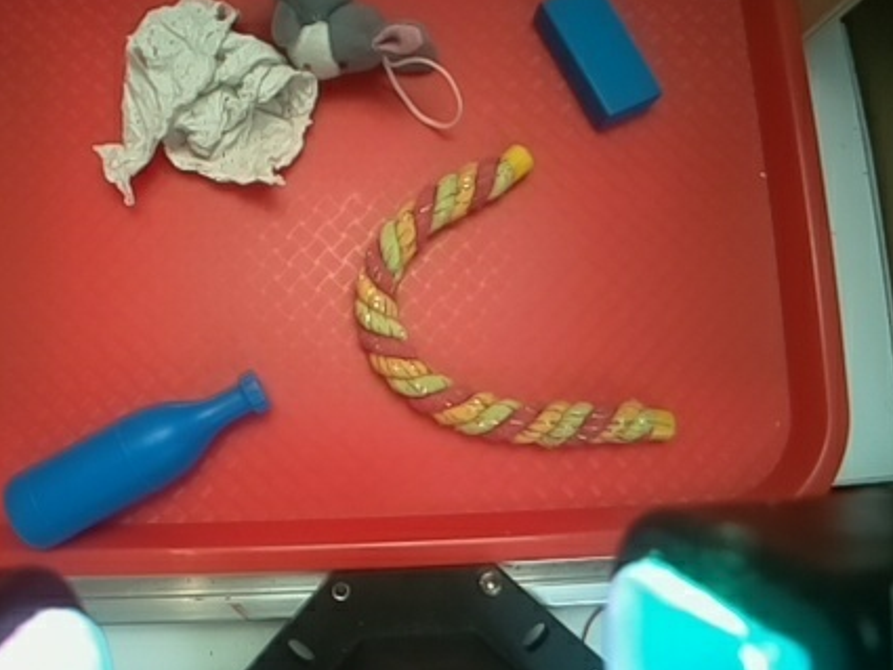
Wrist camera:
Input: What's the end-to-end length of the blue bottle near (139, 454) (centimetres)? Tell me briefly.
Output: Roughly 10.8 cm.
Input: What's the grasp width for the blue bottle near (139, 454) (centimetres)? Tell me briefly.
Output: Just about 3.1 cm.
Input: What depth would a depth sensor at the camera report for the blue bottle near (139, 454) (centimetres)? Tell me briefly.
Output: Depth: 26.1 cm.
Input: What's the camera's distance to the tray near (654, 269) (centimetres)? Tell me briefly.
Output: Around 30.7 cm.
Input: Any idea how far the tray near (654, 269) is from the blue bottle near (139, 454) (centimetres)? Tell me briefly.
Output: ~23.3 cm
